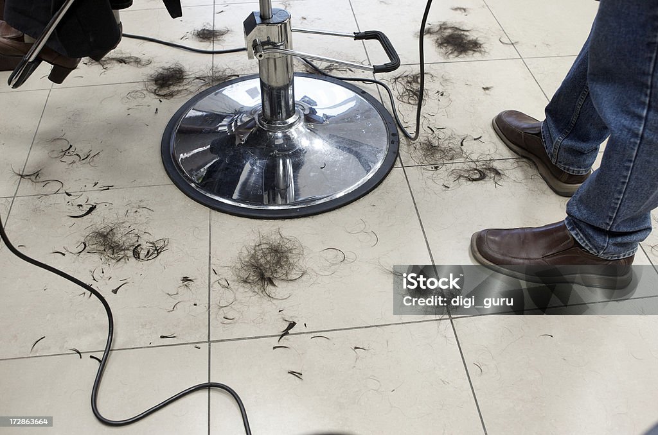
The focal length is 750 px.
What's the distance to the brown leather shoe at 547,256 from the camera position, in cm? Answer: 127.9 cm
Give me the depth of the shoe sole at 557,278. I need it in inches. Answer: 50.9 in
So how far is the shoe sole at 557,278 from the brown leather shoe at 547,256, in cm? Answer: 4.6 cm
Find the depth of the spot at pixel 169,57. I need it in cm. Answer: 178.8 cm
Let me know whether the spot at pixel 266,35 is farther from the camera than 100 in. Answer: no
